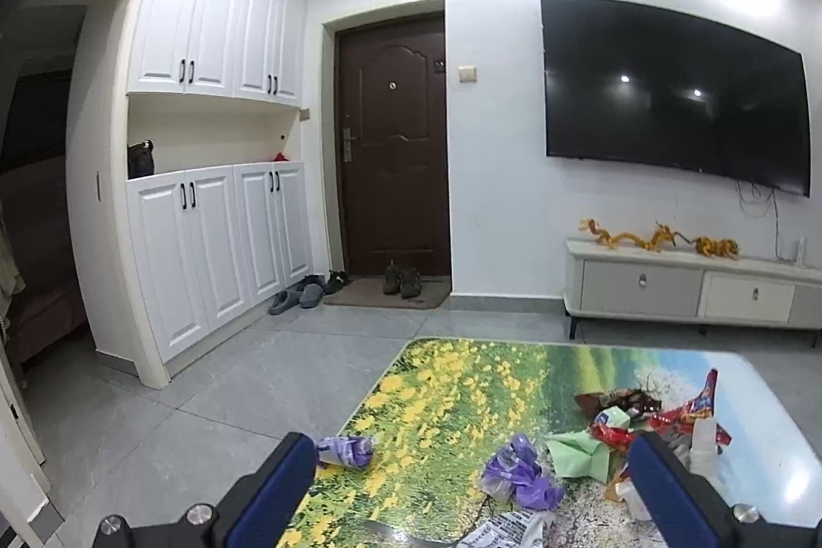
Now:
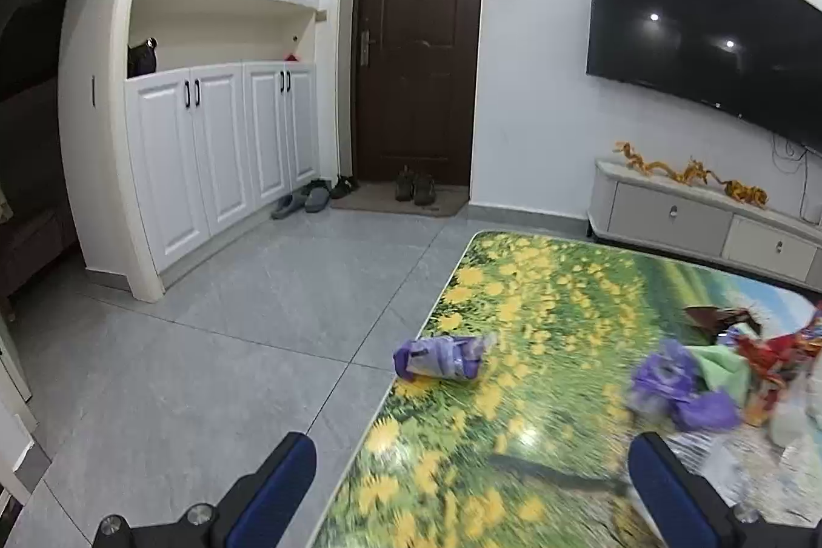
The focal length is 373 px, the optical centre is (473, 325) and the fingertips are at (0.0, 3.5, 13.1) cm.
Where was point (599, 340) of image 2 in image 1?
[482, 433]
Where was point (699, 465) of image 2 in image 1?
[520, 538]
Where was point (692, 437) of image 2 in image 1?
[517, 515]
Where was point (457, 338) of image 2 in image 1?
[354, 438]
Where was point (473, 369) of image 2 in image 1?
[365, 460]
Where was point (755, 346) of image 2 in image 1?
[602, 432]
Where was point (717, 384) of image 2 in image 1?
[571, 467]
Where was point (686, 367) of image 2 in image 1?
[525, 457]
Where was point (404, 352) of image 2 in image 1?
[316, 448]
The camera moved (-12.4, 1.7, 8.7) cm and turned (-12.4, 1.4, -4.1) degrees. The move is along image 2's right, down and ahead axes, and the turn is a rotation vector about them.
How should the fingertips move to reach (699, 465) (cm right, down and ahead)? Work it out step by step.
In image 1: (520, 538)
Lens distortion: too large to triangulate
Estimated depth ~ 19.3 cm
Right of the camera ~ 14.4 cm
Down from the camera ~ 8.9 cm
Offset = (right, down, depth) - fingertips = (14.4, 8.9, 19.3) - (0.0, 3.5, 13.1) = (14.4, 5.4, 6.2) cm
Between the fingers? no
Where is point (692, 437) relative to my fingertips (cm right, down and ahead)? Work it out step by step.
In image 1: (517, 515)
Lens distortion: too large to triangulate
Estimated depth ~ 20.7 cm
Right of the camera ~ 14.4 cm
Down from the camera ~ 7.4 cm
Offset = (right, down, depth) - fingertips = (14.4, 7.4, 20.7) - (0.0, 3.5, 13.1) = (14.4, 3.9, 7.6) cm
Between the fingers? no
